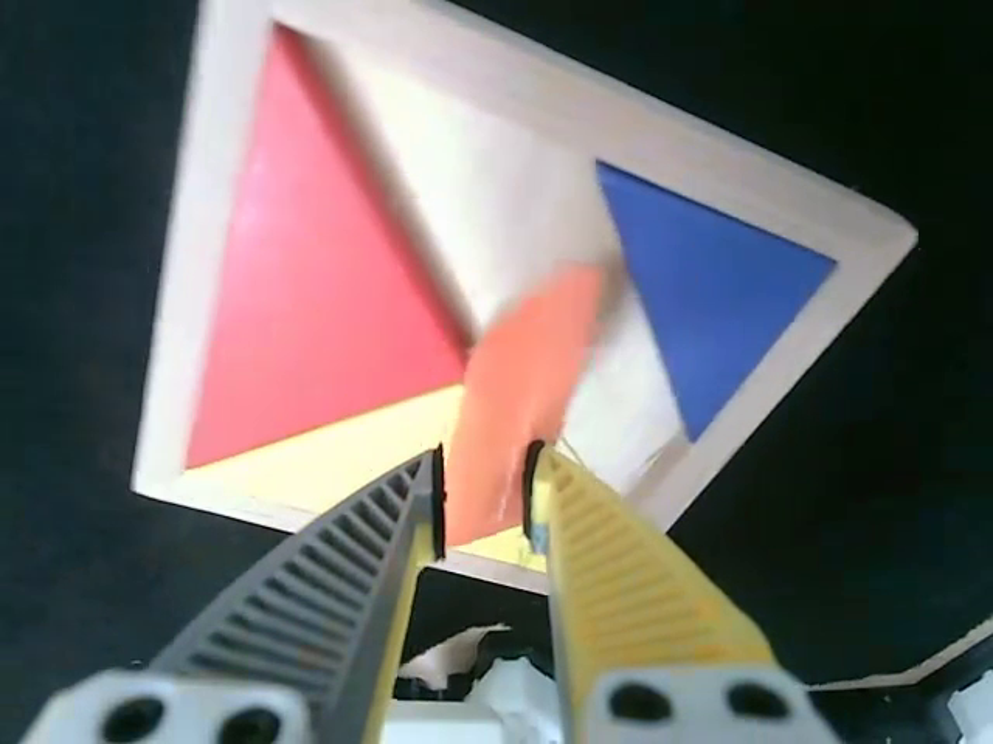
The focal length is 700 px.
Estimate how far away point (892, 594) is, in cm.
19.8
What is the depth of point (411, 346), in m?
0.146
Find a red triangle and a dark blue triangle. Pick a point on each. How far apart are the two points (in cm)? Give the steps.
Red triangle: at (332, 326), depth ~ 14.4 cm
Dark blue triangle: at (722, 285), depth ~ 13.4 cm
Difference in the image plane ~ 7.6 cm
Depth difference = 14.4 - 13.4 = 1.0 cm
Total distance = sqrt(difference in the image plane**2 + depth difference**2) = sqrt(7.6**2 + 1.0**2) = 7.7 cm
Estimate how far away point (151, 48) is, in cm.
11.3
